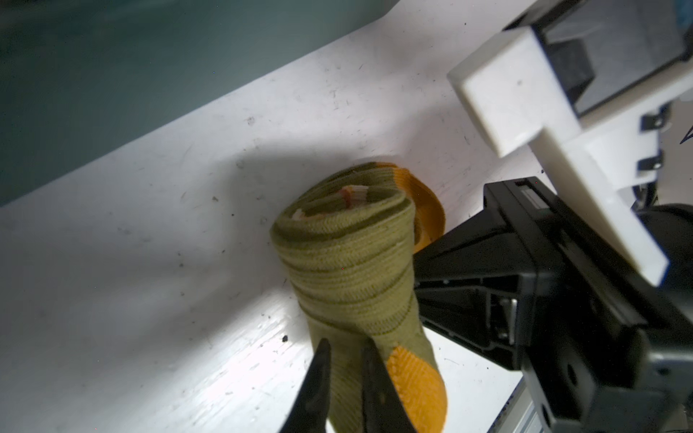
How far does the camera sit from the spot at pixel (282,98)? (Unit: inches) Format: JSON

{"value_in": 5}

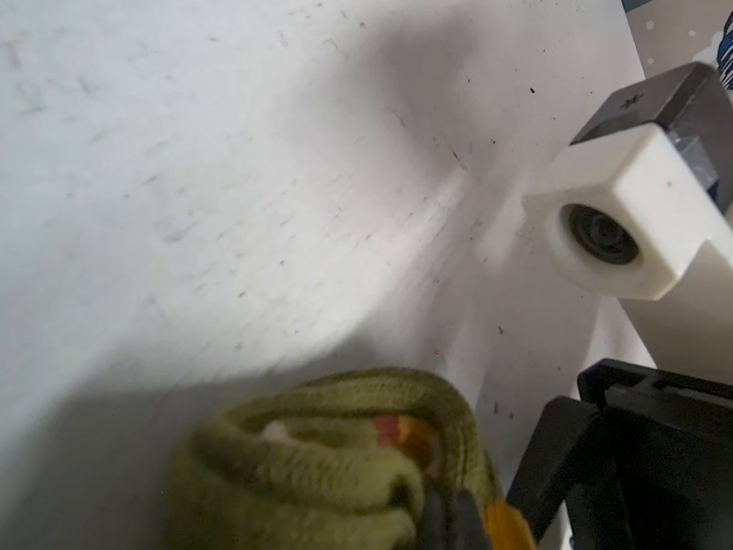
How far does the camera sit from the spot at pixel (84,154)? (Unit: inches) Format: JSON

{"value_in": 3}

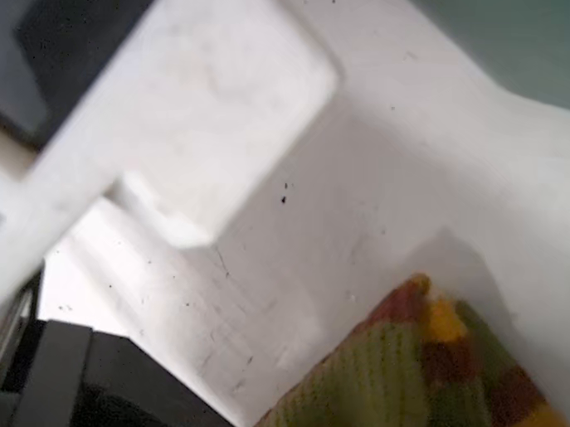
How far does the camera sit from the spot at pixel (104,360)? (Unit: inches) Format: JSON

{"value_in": 4}

